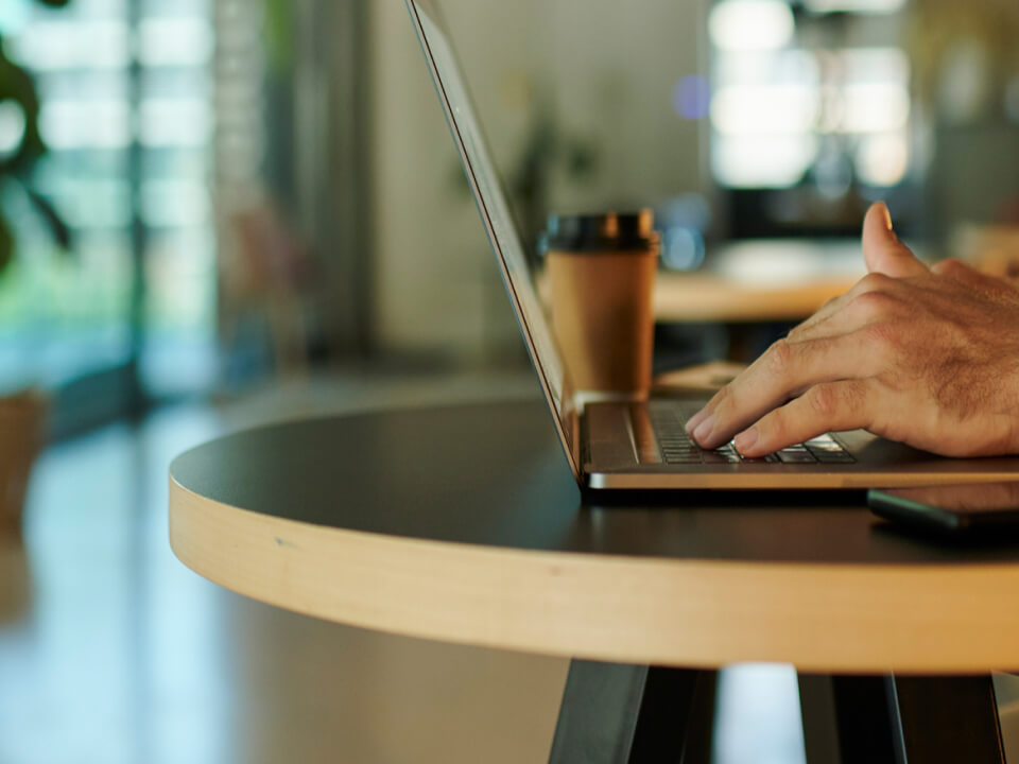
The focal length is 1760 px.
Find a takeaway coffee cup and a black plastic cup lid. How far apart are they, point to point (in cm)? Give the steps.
Takeaway coffee cup: at (603, 299), depth ≈ 133.6 cm
Black plastic cup lid: at (600, 232), depth ≈ 132.9 cm
Gap in the image plane ≈ 5.0 cm
Depth gap = 133.6 − 132.9 = 0.7 cm
Total distance = √(gap in the image plane² + depth gap²) = √(5.0² + 0.7²) = 5.0 cm
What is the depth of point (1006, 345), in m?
1.002
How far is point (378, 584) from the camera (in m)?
0.860
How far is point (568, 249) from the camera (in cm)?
133.6
